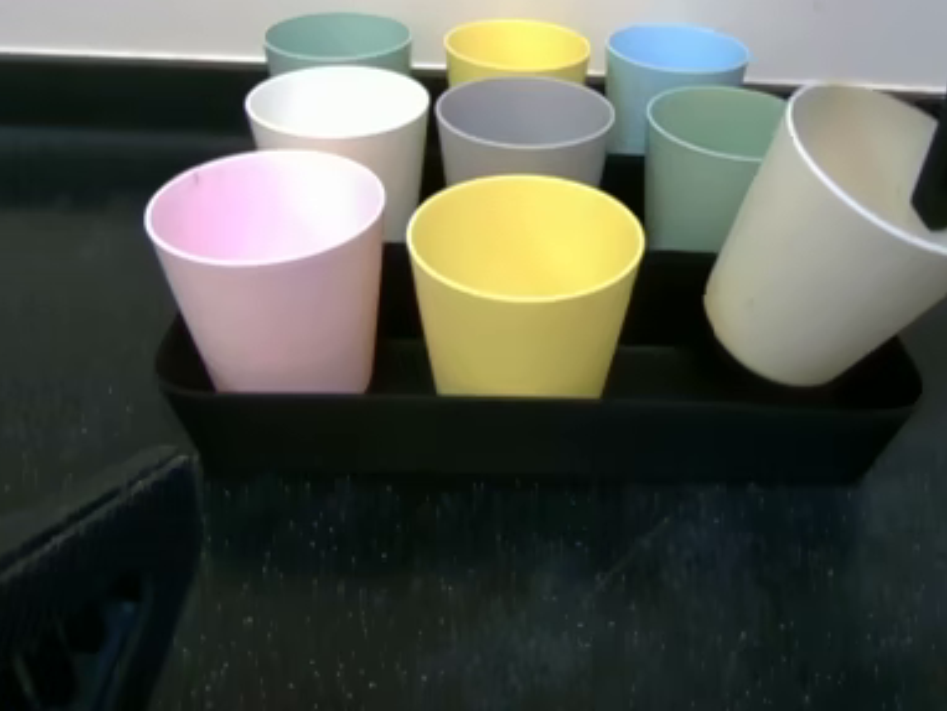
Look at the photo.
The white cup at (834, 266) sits 0.234 m from the camera.
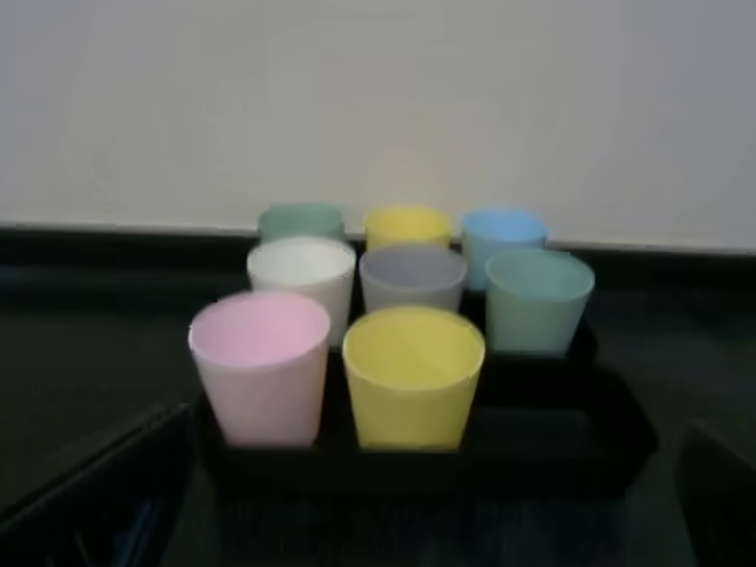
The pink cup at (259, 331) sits 0.301 m from the camera.
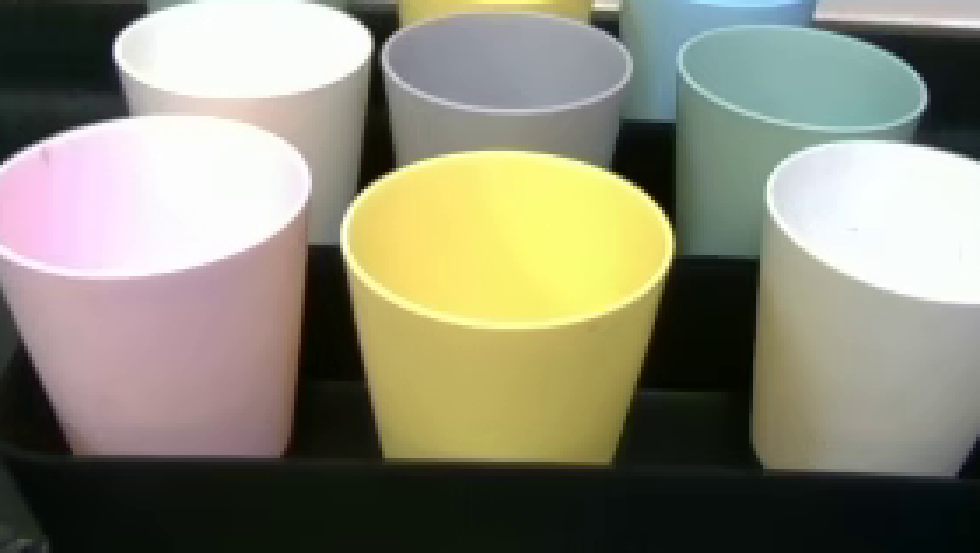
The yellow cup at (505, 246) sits 0.293 m from the camera.
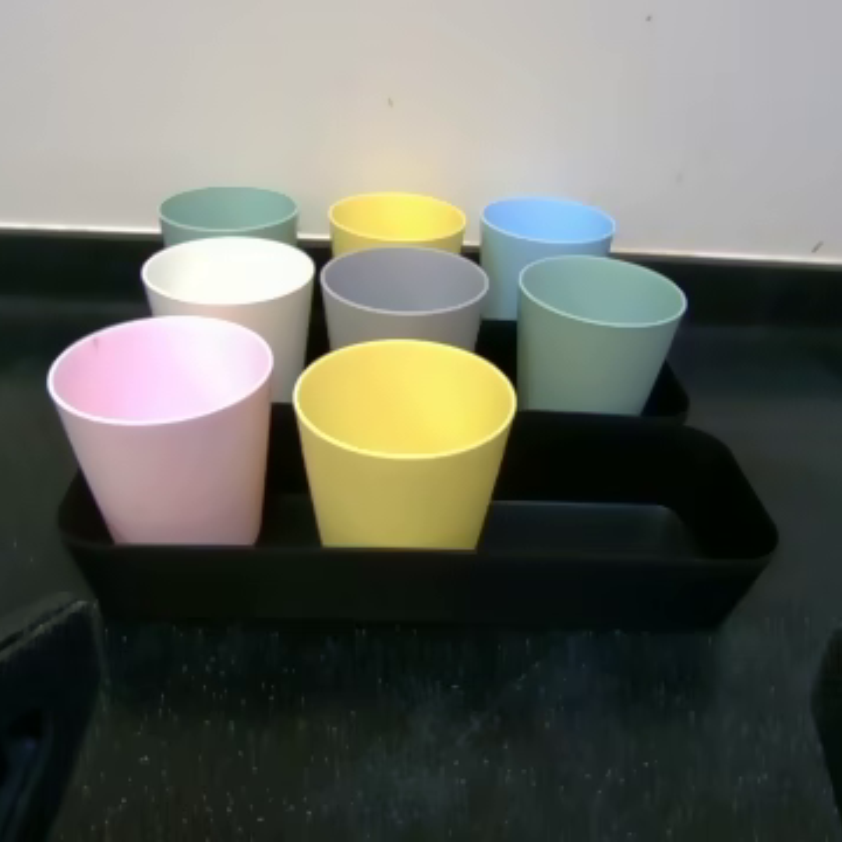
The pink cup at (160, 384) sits 0.283 m from the camera.
